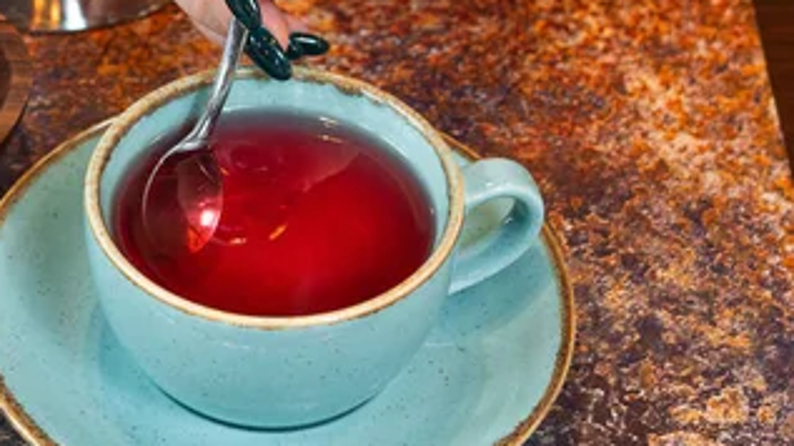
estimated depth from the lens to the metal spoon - 86.8 cm
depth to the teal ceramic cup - 80.5 cm
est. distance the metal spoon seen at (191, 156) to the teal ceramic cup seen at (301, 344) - 7.9 cm
